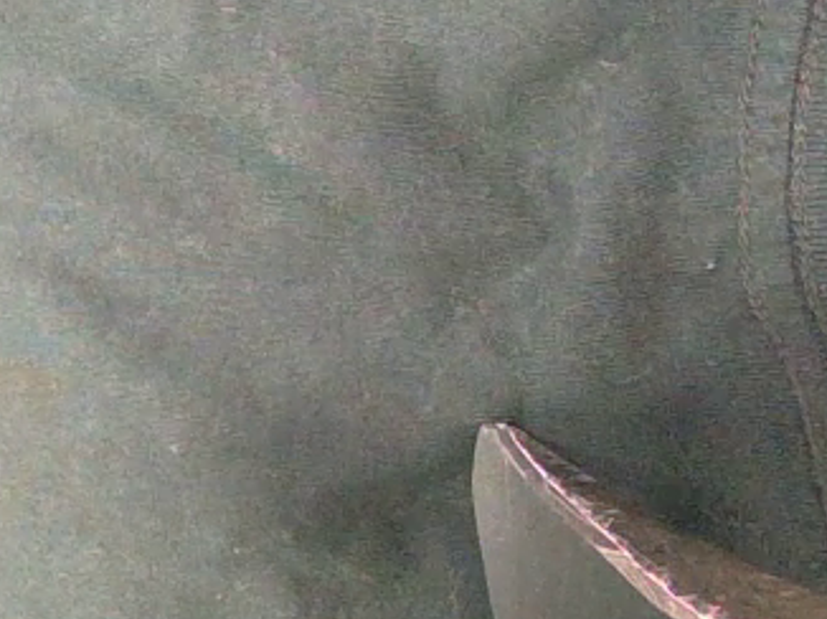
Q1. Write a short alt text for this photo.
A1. Gripper tip over dark grey-green fabric with stitched seams

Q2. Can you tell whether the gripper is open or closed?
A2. Not clear; only one tip is visible

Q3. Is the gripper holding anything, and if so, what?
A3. Nothing that can be seen

Q4. How big is the gap between the gripper tips and the black cloth at column 214, row 90? [cm]
A4. 7.6 cm from the fingertips.

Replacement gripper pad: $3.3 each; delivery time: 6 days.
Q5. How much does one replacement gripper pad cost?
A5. One replacement gripper pad costs $3.3.

